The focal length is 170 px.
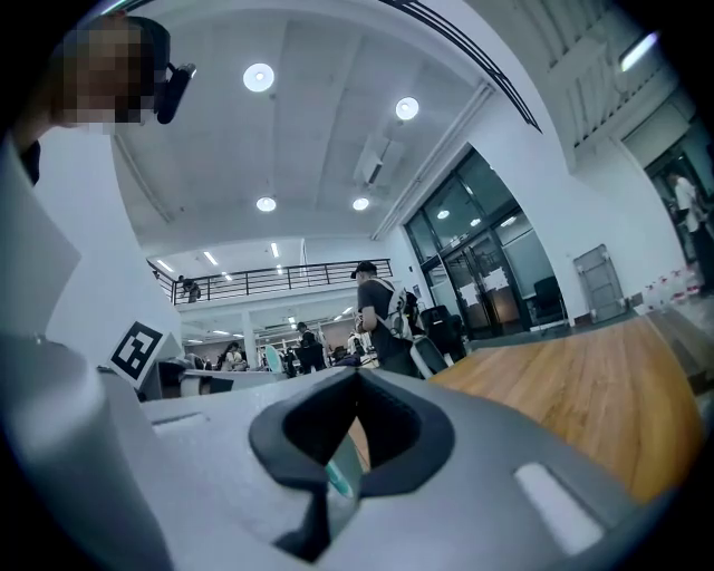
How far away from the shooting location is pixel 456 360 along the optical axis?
62.57 inches

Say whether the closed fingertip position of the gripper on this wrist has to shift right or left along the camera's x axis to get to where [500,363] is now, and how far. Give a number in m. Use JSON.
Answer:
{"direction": "right", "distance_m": 0.713}

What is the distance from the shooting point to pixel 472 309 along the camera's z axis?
4160 mm

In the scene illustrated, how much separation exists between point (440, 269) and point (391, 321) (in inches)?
182.77

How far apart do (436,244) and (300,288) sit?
14.809ft

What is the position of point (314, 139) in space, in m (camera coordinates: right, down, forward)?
(-1.227, -4.048, 3.786)

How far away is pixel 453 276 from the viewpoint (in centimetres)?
464.1

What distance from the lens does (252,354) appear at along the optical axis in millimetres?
4059

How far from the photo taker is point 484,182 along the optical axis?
3.224 m

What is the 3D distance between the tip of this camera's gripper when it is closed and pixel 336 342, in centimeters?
648.6

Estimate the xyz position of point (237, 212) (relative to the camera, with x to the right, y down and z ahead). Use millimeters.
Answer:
(-4432, -2647, 5138)

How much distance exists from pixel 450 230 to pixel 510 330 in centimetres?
318.7

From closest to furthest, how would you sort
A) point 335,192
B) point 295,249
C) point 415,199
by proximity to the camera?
point 415,199 → point 335,192 → point 295,249

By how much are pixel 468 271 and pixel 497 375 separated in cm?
441.5

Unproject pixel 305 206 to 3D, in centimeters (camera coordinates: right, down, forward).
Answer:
(-203.7, -300.1, 601.8)

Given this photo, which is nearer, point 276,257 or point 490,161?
point 490,161

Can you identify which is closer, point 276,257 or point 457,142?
point 457,142

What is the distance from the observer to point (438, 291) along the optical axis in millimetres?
5233

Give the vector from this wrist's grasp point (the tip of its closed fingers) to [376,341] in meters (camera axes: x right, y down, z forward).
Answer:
(0.151, 0.393, 1.160)

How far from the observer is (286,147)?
12.448 ft

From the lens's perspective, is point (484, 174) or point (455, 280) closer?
point (484, 174)

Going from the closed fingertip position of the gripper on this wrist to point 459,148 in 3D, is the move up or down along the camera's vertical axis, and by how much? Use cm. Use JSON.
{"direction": "up", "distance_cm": 349.0}

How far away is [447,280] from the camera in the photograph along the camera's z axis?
15.834 ft

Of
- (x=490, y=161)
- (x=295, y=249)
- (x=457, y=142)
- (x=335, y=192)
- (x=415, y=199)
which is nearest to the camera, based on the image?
(x=490, y=161)

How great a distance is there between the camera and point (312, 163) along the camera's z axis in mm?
4468

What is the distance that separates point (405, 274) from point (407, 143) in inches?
172.70

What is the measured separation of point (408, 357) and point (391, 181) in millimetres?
5885
